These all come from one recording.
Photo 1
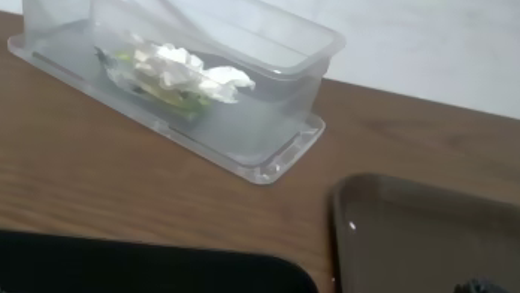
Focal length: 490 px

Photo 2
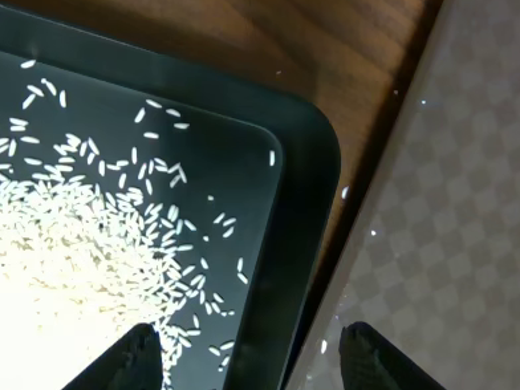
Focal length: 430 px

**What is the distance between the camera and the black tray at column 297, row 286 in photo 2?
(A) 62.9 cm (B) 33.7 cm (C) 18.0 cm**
C

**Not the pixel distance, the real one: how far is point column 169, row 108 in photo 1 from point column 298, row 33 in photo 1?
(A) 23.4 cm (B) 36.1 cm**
A

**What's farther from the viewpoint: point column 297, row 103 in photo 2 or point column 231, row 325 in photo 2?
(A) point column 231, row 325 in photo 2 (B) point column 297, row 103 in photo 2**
A

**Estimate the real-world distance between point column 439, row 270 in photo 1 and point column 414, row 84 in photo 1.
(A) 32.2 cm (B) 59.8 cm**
A

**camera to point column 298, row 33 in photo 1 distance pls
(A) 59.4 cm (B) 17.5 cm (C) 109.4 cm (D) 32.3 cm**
A

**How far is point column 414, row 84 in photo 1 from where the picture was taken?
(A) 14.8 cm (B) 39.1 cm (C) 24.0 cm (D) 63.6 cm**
D

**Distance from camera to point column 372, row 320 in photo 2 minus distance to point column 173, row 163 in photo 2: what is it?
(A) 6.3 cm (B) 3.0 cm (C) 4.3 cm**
B

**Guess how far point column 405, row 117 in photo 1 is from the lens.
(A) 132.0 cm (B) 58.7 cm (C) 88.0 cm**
B

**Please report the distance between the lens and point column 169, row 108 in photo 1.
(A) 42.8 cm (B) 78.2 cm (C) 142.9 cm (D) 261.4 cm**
A

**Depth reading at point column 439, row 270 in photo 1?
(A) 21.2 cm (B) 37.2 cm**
B

